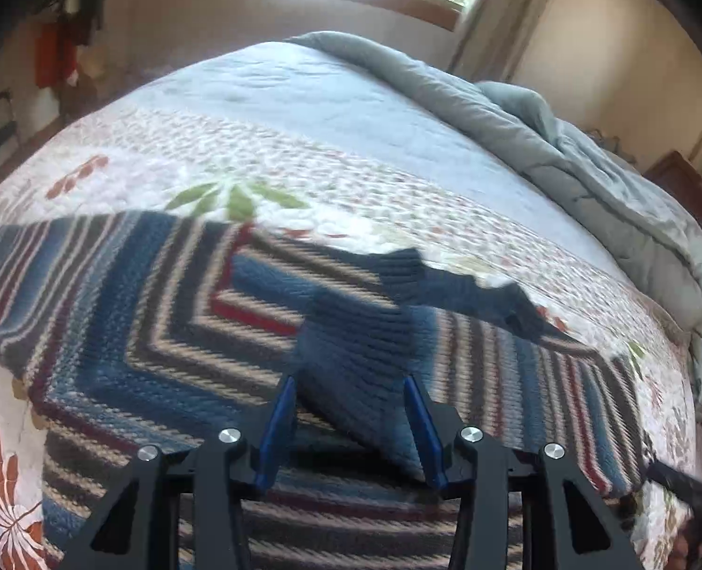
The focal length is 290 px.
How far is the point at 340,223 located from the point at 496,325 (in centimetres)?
17.5

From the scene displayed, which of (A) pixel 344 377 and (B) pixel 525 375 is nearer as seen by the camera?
(A) pixel 344 377

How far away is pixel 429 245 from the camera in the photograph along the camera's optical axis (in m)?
0.297

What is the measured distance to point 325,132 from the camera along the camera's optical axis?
1.436ft

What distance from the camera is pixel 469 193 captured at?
429 millimetres

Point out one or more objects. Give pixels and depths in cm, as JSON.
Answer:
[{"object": "striped knit sweater", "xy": [152, 314], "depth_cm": 15.0}, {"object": "bunched grey comforter", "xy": [562, 141], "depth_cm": 54.3}]

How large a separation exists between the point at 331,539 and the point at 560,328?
12.81 inches

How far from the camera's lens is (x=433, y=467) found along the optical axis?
69 mm

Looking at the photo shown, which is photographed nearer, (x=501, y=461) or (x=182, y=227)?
(x=501, y=461)

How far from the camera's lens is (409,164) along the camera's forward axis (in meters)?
0.434

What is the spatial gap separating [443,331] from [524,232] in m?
0.308

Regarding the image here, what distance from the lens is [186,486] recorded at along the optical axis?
0.057 meters

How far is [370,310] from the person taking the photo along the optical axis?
20.5cm

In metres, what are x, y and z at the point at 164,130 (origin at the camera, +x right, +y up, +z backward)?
(-0.268, 0.231, -0.313)

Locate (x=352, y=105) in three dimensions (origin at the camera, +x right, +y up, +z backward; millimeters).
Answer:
(3, 411, -568)

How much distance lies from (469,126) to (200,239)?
0.721 metres

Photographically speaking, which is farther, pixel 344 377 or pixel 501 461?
pixel 344 377

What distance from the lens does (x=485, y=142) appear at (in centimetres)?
62.4
